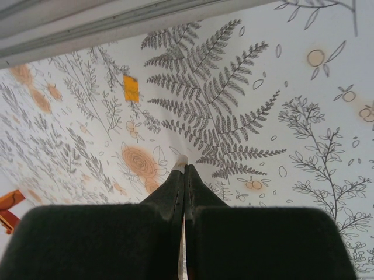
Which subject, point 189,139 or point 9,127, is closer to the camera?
point 189,139

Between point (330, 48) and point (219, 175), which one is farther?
point (219, 175)

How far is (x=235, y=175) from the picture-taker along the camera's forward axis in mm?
193

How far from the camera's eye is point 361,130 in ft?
0.42

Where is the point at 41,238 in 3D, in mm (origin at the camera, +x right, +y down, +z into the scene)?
(-20, 14, 31)

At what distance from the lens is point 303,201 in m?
0.18

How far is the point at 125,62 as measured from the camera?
179mm

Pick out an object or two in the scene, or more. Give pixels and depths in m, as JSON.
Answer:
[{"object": "small orange square", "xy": [130, 88], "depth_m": 0.192}]

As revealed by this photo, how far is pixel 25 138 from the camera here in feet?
1.16

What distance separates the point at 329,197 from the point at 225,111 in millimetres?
97

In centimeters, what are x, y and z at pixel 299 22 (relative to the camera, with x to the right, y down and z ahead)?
(5.6, -5.8, 11.4)

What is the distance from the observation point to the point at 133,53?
171 millimetres

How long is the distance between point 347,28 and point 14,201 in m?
0.68

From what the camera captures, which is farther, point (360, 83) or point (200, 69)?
point (200, 69)

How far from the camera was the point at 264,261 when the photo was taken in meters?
0.03

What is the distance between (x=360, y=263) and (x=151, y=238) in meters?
0.22

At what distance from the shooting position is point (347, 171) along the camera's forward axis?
14.6cm
